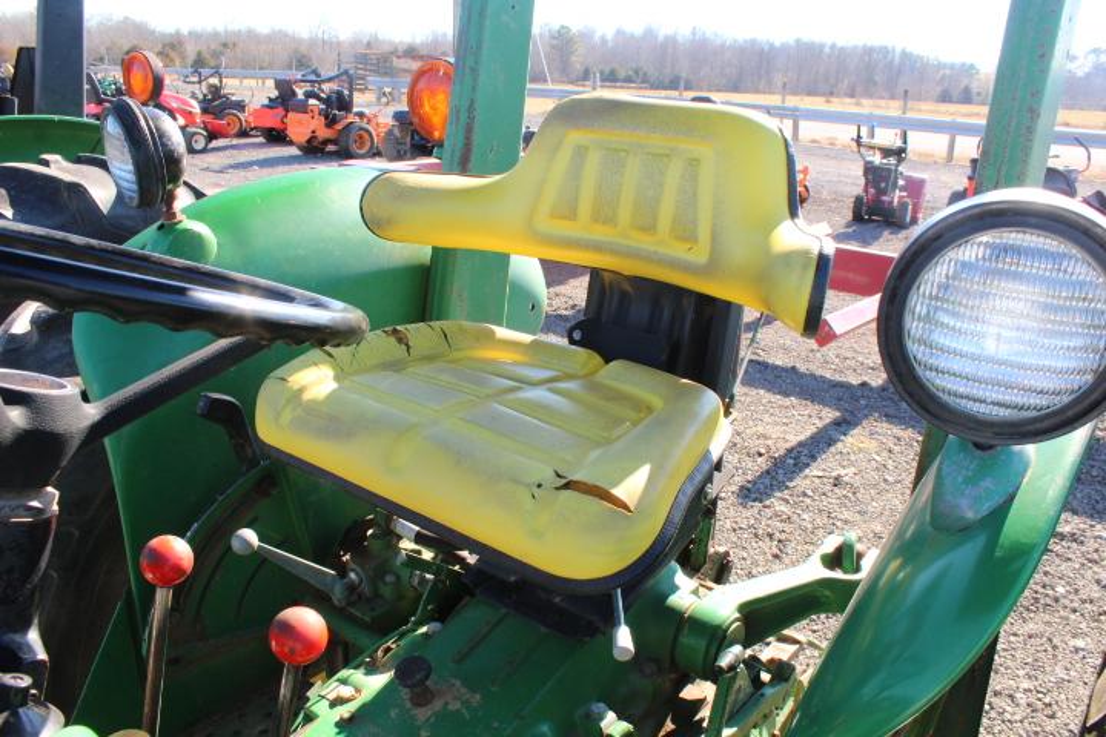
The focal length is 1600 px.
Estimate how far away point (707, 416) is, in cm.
167.6
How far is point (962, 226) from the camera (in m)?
1.385
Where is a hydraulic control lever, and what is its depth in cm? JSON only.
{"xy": [301, 568], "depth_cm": 173.2}
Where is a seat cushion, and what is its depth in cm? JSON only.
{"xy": [506, 442], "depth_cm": 160.4}
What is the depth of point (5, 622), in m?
1.263
